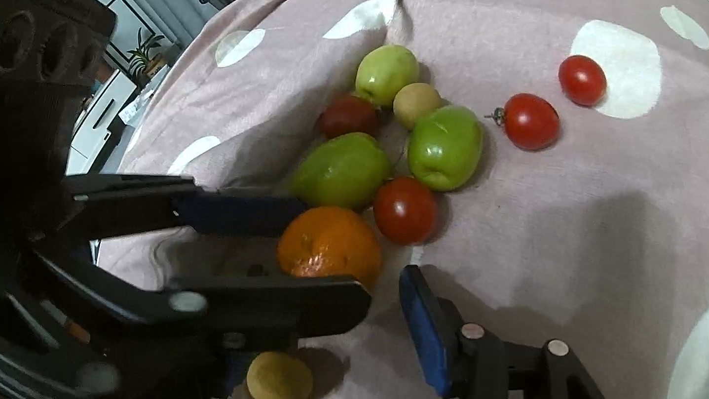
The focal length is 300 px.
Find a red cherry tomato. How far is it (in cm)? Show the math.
Position in the image: (405, 206)
Opposite edges: (405, 177), (405, 245)
Size in the image = 245 - 177 = 68 px
True size ≈ 2.6 cm
Distance = focal length × true size / size in the image = 300 × 2.6 / 68 = 11.5 cm
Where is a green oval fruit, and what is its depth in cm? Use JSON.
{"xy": [389, 68], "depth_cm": 14.9}
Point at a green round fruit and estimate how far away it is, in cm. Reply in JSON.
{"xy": [446, 141], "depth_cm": 10.9}
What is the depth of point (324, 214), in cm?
10.8
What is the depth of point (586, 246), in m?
0.09
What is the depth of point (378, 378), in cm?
10.1
